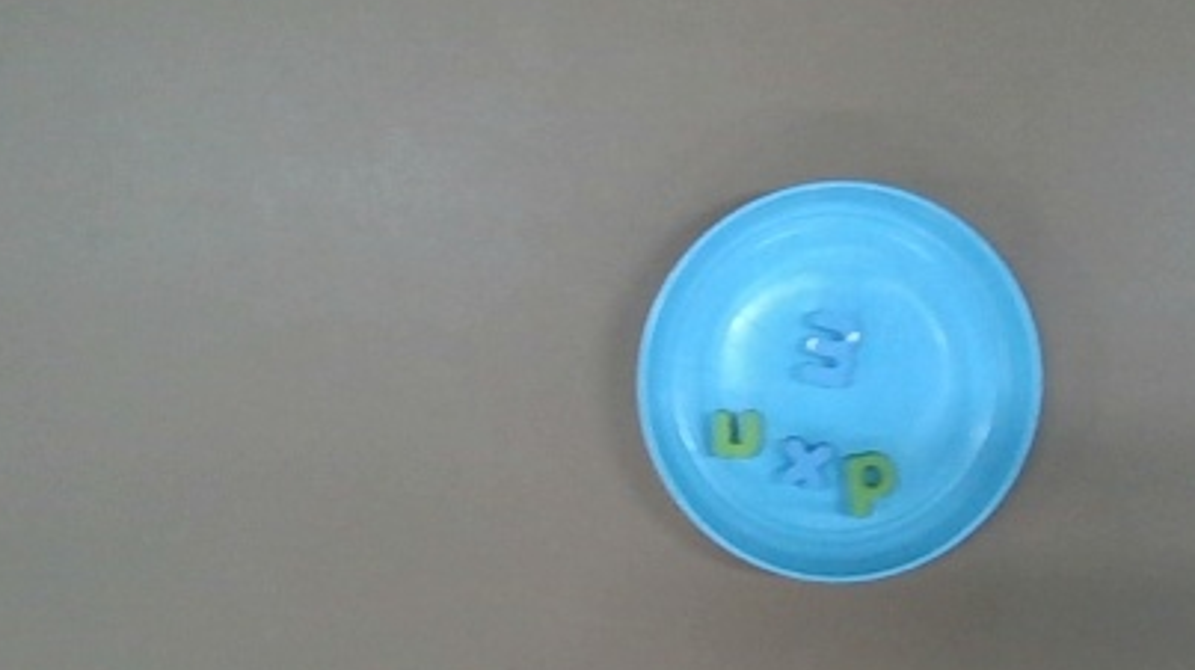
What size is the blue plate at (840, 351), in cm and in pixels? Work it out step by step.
Real size ≈ 20.1 cm
Edge pixels: (639, 380), (1042, 380)
Size in pixels = 1042 - 639 = 403 px
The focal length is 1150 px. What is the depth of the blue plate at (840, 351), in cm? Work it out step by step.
Distance = focal length × real size / size in pixels = 1150 × 20.1 / 403 = 57.4 cm
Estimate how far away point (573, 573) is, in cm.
60.1
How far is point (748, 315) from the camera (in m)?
0.59
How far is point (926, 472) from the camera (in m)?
0.59
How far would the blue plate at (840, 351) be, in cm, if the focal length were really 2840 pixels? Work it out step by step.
Distance = focal length × real size / size in pixels = 2840 × 20.1 / 403 = 141.6 cm
